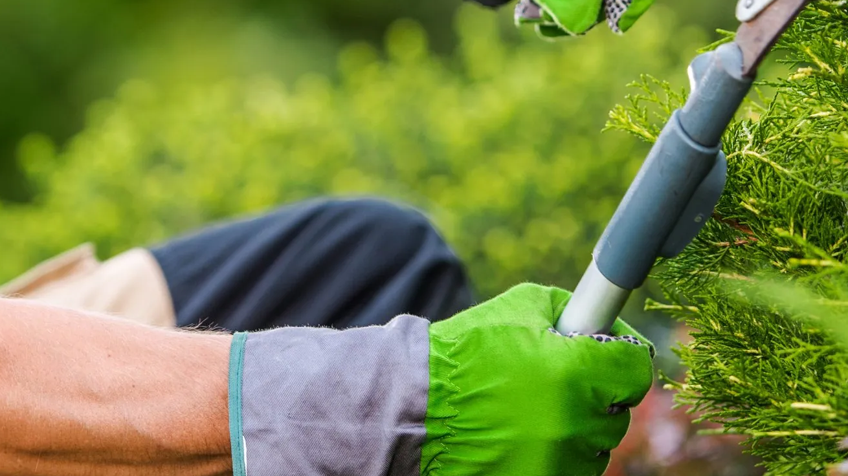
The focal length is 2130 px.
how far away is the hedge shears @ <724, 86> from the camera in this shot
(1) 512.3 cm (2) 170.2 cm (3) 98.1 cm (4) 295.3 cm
(3)
